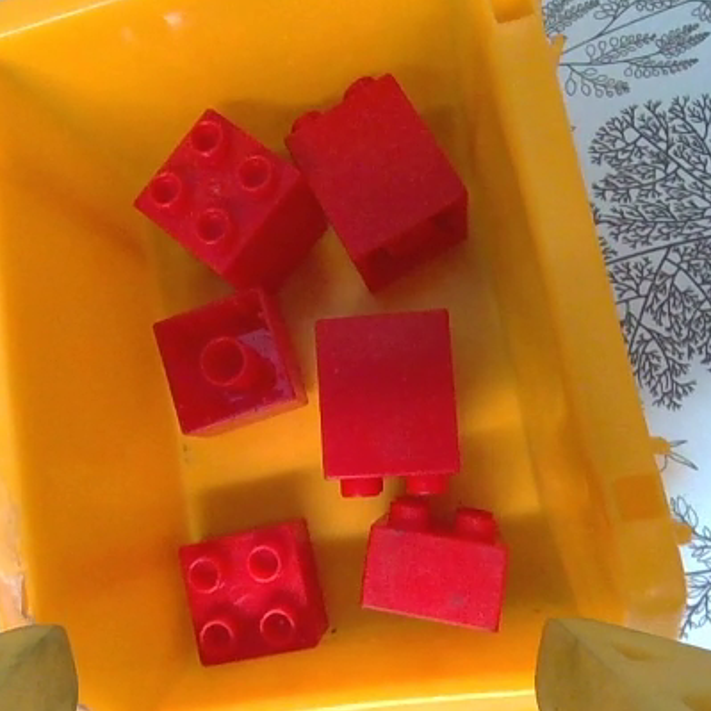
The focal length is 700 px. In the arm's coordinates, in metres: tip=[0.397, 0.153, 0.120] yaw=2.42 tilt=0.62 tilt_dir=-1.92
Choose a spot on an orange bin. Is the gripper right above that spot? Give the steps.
Orange bin: pixel (43, 410)
Going straight down, the gripper lands at: (379, 582)
Gap right in the picture ≈ -0.064 m
Gap up in the picture ≈ 0.038 m
Picture right, in the arm's axes = (cos(yaw), sin(yaw)) = (cos(2.42), sin(2.42)) = (-0.751, 0.661)
Picture up, in the arm's axes = (-sin(yaw), cos(yaw)) = (-0.661, -0.751)
Move = gap right · picture right + gap up · picture up = -0.064 · (-0.751, 0.661) + 0.038 · (-0.661, -0.751) = (0.023, -0.071) m
New position = tip + move = (0.397, 0.153) + (0.023, -0.071) = (0.420, 0.082) m
Length of the move = √(0.023² + (-0.071)²) = 0.075 m
Lined up (within 0.02 m)? 0.075 ≥ 0.02, so no
